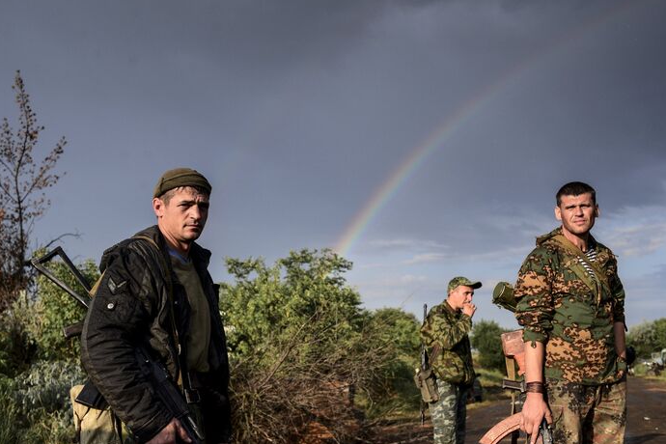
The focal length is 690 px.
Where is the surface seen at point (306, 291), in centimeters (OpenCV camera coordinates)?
(-53, 139, 1367)

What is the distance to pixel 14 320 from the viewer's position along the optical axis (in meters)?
9.79

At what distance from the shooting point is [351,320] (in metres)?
13.2

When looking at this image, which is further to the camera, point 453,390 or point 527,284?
point 453,390

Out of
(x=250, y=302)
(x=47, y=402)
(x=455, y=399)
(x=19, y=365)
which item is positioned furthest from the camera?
(x=250, y=302)

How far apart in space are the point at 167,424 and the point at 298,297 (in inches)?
403

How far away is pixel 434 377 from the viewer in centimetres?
681

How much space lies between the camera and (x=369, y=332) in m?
11.0

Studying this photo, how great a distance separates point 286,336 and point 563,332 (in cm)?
579

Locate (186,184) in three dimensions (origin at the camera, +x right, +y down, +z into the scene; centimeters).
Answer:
(-70, -18, 331)

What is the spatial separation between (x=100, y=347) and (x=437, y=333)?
15.2 ft

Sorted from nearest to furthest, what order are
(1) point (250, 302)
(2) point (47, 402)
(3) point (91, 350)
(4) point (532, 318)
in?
(3) point (91, 350)
(4) point (532, 318)
(2) point (47, 402)
(1) point (250, 302)

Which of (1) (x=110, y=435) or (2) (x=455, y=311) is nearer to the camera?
(1) (x=110, y=435)

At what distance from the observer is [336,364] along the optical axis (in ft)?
30.9

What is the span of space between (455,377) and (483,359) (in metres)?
34.8

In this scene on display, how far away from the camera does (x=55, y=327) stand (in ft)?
30.8

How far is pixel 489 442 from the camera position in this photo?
14.3 feet

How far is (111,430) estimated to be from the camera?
292cm

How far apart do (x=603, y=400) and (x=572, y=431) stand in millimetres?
334

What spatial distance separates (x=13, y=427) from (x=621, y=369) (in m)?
6.03

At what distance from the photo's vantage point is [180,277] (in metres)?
3.33

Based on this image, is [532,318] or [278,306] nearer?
[532,318]

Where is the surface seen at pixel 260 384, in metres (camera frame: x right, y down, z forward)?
(-0.89, 2.00, 8.47)
